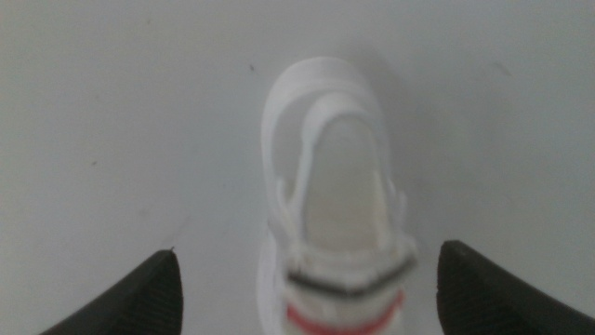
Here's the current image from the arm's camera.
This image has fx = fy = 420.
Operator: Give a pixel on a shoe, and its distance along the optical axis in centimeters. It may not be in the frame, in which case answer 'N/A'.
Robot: <336, 186>, 17.1 centimetres
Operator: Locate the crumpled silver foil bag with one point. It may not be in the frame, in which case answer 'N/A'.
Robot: N/A
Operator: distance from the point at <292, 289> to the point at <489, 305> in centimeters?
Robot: 9.2 centimetres
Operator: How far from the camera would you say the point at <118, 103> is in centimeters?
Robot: 16.2 centimetres
